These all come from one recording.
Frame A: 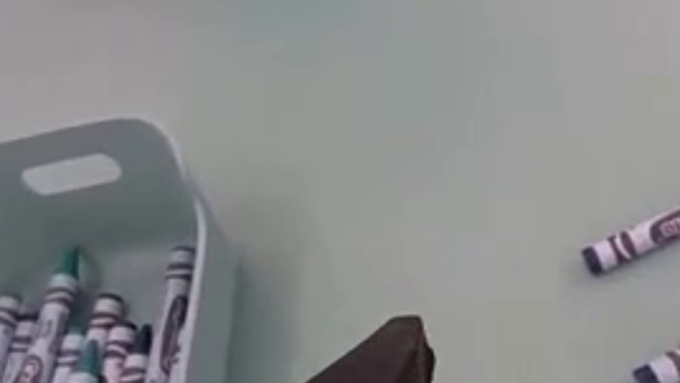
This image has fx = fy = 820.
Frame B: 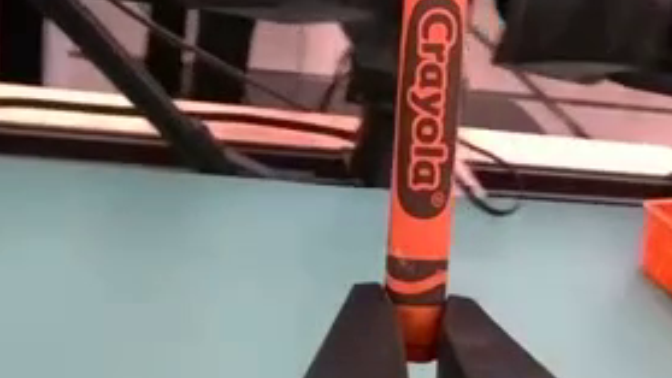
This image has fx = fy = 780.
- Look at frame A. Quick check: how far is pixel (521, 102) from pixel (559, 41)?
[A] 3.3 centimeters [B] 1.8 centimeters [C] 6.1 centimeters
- [A]
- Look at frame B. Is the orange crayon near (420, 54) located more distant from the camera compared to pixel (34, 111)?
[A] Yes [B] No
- [B]
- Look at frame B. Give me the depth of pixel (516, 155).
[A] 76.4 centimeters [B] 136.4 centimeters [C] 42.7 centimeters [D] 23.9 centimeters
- [A]
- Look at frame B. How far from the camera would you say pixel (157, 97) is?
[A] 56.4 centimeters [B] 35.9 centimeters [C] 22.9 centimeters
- [A]
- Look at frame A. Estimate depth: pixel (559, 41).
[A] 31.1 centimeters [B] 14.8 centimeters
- [A]
